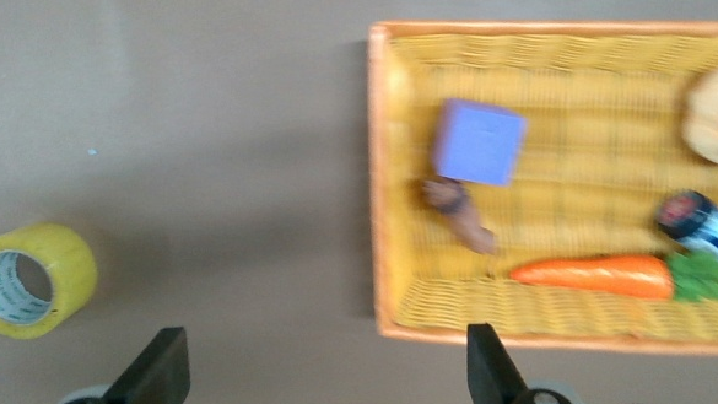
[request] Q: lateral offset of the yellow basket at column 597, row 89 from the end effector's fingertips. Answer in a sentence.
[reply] The side offset from the fingertips to the yellow basket at column 597, row 89 works out to 23.7cm right.
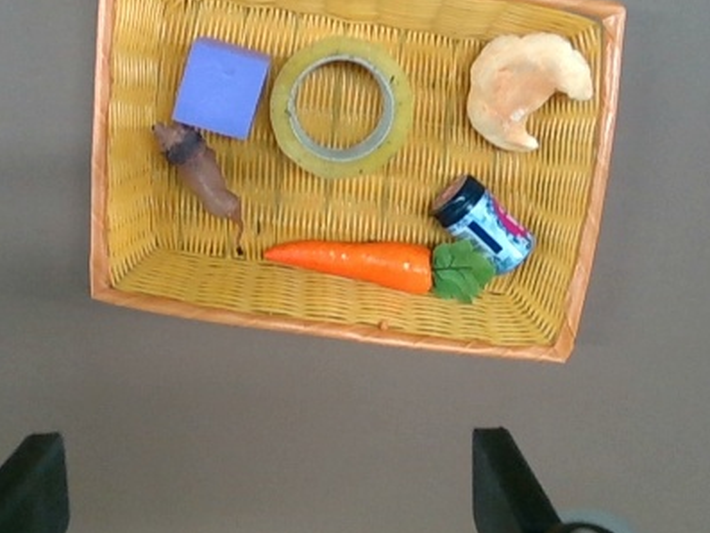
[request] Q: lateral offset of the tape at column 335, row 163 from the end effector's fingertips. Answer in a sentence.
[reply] The side offset from the fingertips to the tape at column 335, row 163 works out to 2.9cm right.
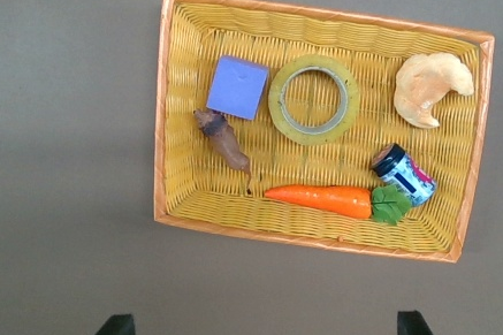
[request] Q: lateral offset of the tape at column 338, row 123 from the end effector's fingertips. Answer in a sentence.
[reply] The side offset from the fingertips to the tape at column 338, row 123 works out to 6.7cm right.
